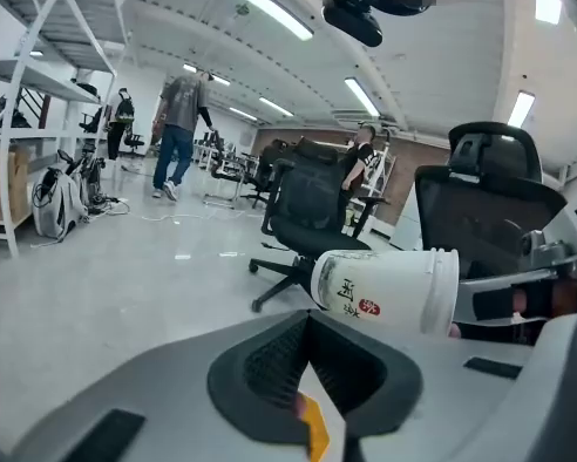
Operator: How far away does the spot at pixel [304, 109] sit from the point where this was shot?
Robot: 476 cm
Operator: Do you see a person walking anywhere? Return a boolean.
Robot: True
